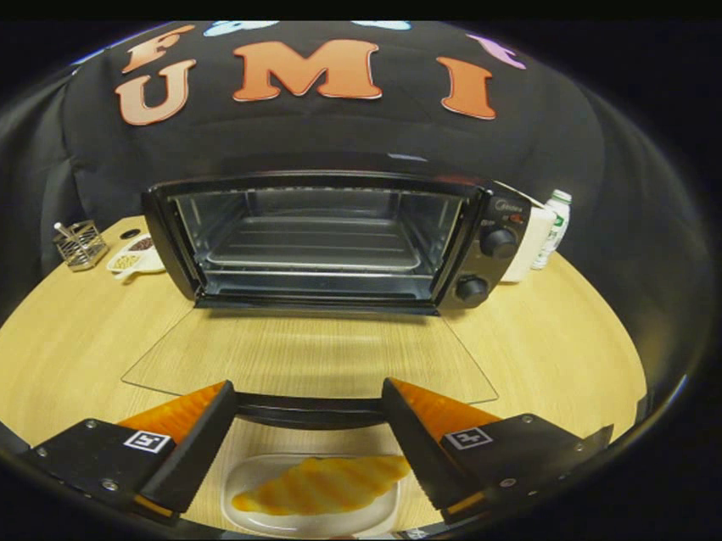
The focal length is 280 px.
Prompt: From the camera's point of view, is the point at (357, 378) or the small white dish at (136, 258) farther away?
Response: the small white dish at (136, 258)

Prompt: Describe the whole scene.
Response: A wide-angle view shows a black toaster oven with a glass door on a light wooden table, in front of a dark cloth decorated with large letters. A two-fingered gripper reaches in from the bottom, near a white dish holding a long yellow-orange item. A rack and a white dish with small pieces in it sit to the left of the oven, and a white bottle stands to the right.

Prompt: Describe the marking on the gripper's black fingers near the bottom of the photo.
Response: Each side of the gripper carries a square black-and-white marker tag.

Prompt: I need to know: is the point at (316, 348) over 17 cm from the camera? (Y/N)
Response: Y

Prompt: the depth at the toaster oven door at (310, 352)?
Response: approximately 29.9 cm

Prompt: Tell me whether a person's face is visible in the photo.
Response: No, there is no person's face in view.

